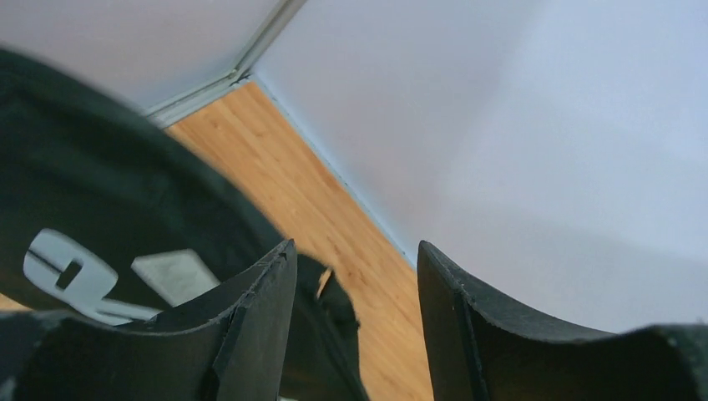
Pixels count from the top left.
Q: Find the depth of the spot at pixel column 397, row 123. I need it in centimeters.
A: about 71 cm
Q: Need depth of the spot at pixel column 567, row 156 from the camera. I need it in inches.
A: about 24 in
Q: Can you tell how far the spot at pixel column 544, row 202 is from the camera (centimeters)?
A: about 68 cm
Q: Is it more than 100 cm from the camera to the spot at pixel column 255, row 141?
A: nope
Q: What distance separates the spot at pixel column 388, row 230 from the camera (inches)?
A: about 34 in
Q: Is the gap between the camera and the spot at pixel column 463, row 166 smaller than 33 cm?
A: nope
